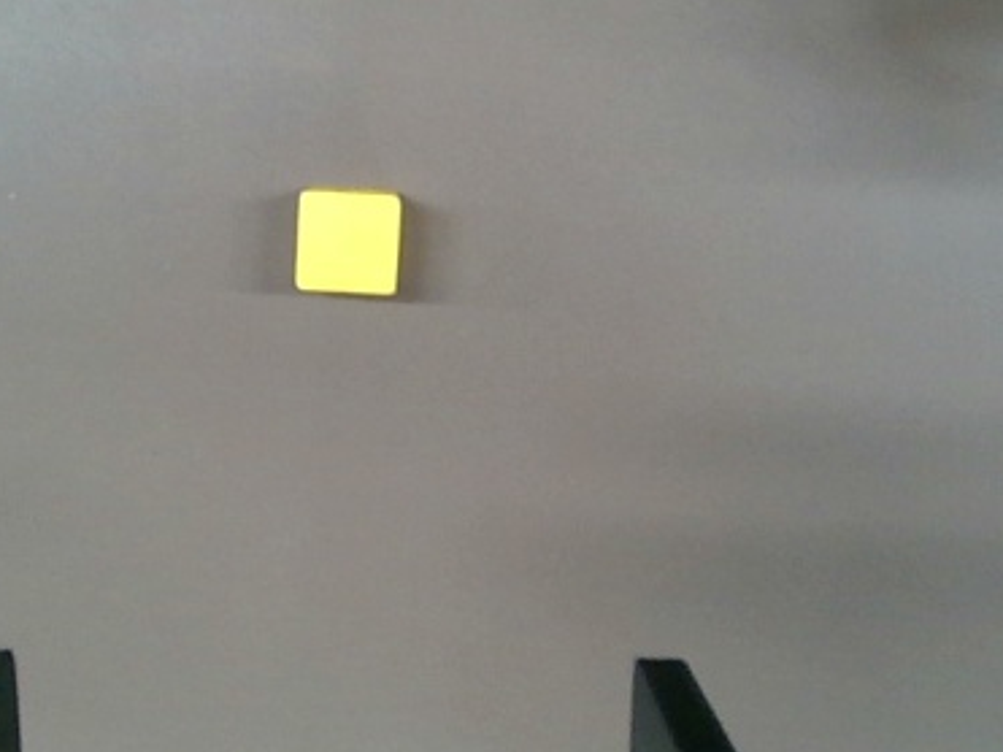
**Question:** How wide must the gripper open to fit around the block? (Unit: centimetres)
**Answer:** 5.2 cm.

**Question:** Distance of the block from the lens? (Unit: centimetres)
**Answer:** 51.4 cm.

